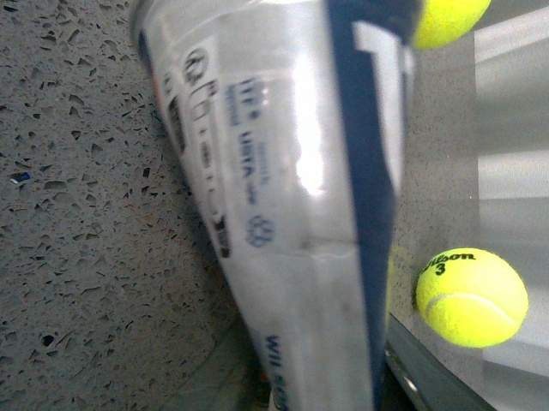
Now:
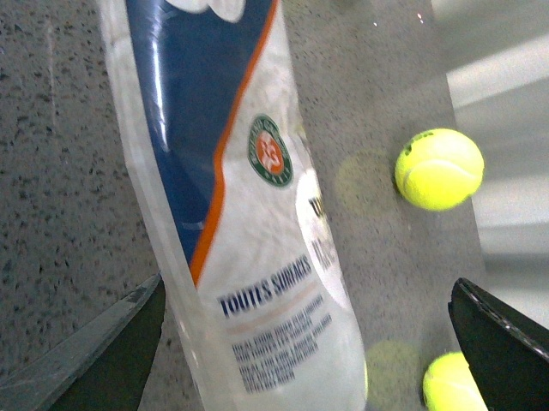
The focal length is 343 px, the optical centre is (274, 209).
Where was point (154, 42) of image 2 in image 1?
moved
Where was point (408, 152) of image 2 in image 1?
[440, 272]
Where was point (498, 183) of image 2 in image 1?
hidden
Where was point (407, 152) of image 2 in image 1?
[438, 272]
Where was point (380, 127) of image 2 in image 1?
[410, 230]
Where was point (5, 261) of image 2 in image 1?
out of view
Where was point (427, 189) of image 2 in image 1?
[456, 325]
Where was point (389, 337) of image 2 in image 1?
out of view
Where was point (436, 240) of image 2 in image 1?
[444, 359]
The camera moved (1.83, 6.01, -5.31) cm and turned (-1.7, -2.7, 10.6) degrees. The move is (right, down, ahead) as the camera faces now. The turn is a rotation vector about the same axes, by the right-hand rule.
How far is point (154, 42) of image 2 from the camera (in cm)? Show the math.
In image 1: it moved, so can't triangulate
Depth ≈ 9.3 cm
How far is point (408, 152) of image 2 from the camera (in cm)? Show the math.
In image 1: (440, 272)
Lens distortion: small
With the camera's turn undone = (440, 272) rotated by (1.7, 2.7, -10.6) degrees = (468, 229)
Disparity in y = 229 − 152 = 77 px
Pixels from centre = 229 − 209 = 20 px
Depth = (focal length × move down − pixels from centre × move ahead) ÷ disparity = (343 × 6.01 − 20 × (-5.31)) ÷ 77 = (2061.43 − (-106.2)) ÷ 77 = 2167.63 ÷ 77 = 28.2 cm
